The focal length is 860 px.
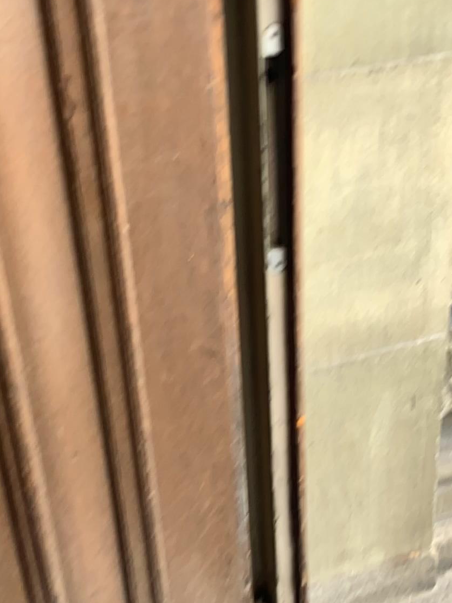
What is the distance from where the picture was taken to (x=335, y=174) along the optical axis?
56.5 inches

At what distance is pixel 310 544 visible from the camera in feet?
5.62

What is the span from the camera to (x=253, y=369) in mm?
1326

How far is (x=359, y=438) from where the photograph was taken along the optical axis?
1.66m

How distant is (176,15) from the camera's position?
1.03 metres

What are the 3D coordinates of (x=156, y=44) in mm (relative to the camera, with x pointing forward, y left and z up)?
(1030, 82, 299)

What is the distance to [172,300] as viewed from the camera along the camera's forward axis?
1158 millimetres

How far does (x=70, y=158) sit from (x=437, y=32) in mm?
693

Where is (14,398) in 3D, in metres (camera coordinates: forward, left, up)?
(1.09, 0.27, -0.12)

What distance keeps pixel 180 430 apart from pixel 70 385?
19cm

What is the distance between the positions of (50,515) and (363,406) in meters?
0.70

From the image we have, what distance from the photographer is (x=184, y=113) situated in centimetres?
108

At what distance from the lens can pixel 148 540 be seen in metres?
1.27

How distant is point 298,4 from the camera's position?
1.08 meters

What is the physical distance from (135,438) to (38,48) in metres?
0.53

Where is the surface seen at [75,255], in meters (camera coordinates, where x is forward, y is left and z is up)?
(1.07, 0.19, 0.06)
